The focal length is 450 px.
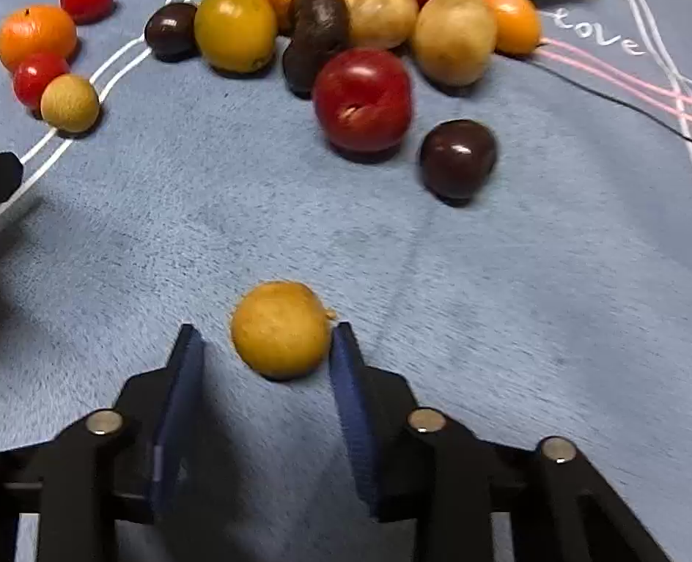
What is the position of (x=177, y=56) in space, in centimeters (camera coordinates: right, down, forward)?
(-8.0, -10.9, 18.9)

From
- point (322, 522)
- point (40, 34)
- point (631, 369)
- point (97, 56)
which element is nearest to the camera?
point (322, 522)

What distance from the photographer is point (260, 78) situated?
0.605ft

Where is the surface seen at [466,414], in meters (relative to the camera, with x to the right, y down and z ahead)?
(0.036, 0.039, 0.125)

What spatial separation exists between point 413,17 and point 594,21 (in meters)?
0.162

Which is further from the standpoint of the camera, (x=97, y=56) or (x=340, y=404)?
(x=97, y=56)

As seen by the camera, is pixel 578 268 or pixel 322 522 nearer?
pixel 322 522

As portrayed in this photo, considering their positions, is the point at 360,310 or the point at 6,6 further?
the point at 6,6

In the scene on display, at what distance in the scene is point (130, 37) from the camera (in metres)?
0.194

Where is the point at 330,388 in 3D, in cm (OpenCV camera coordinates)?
(-0.4, 3.0, 12.5)

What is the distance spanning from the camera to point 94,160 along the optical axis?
15.4 centimetres

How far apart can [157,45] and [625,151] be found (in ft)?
0.759

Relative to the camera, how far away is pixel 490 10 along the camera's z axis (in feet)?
0.543

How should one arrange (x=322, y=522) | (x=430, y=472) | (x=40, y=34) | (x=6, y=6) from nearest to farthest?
(x=430, y=472) < (x=322, y=522) < (x=40, y=34) < (x=6, y=6)

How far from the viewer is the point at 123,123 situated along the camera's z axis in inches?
6.44

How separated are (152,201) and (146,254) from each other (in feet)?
0.074

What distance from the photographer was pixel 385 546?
10.6cm

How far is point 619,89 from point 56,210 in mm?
285

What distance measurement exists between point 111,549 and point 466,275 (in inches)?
4.92

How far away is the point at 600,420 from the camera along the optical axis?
0.409 ft

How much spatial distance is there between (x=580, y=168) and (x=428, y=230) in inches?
3.28

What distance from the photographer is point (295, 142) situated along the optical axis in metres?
0.167

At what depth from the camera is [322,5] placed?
0.155 m
